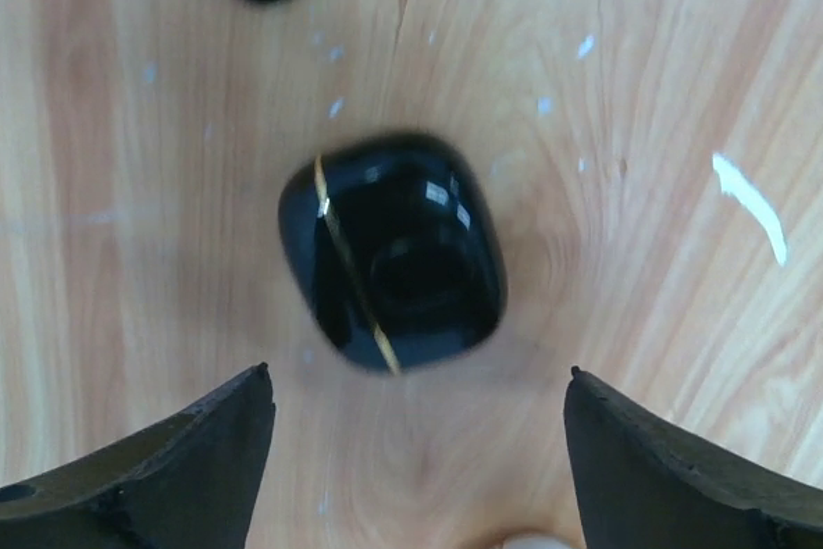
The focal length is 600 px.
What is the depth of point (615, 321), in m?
0.16
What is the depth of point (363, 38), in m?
0.12
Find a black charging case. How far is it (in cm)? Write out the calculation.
Position in the image: (392, 252)
Edge pixels: (356, 143), (430, 364)
Size in the image = √((430 − 356)² + (364 − 143)²) = 233 px
Real size ≈ 5.0 cm
Depth = focal length × real size ÷ size in the image = 600 × 5.0 ÷ 233 = 12.9 cm
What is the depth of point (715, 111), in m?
0.13
